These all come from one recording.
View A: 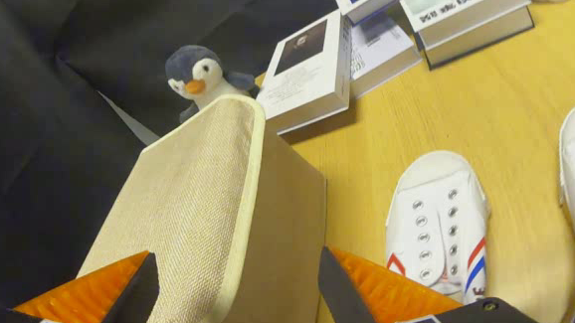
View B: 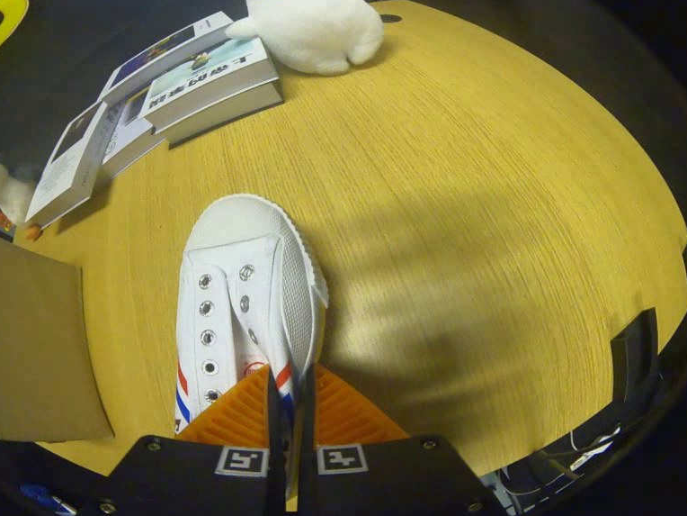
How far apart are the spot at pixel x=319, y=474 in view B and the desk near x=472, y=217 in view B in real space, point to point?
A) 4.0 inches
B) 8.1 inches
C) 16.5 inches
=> B
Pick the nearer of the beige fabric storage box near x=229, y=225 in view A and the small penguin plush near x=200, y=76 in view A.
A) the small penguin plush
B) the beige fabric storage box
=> B
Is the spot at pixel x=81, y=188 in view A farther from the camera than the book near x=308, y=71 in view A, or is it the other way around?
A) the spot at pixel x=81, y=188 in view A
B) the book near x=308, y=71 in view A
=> A
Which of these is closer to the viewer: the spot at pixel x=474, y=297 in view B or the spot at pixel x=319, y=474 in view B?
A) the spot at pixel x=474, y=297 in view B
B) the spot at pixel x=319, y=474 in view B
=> B
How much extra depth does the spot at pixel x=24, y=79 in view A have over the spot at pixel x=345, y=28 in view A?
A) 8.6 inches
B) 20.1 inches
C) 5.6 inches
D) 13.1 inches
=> A
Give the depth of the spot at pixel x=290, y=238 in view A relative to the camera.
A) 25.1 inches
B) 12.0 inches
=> B
